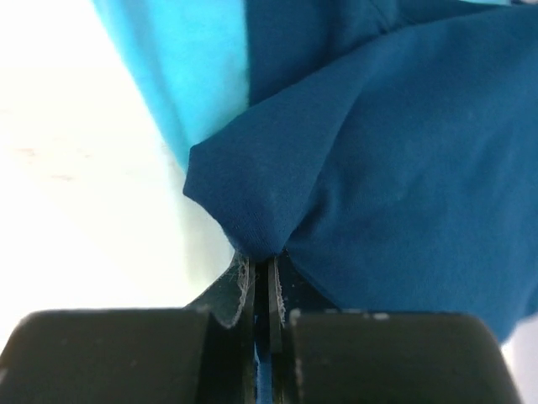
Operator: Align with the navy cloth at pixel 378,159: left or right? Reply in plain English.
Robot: Measured against the claw, the navy cloth at pixel 378,159 lies right.
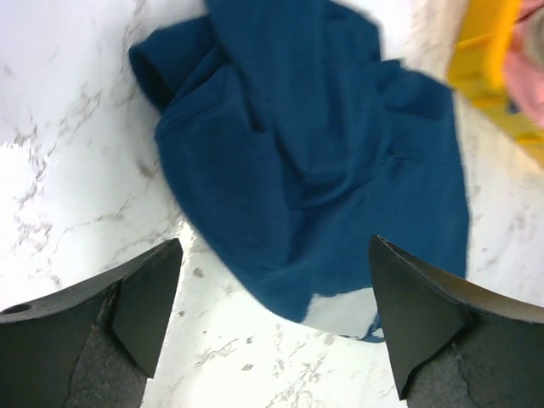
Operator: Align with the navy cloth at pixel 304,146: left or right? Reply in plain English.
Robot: Measured against the claw, the navy cloth at pixel 304,146 lies right.
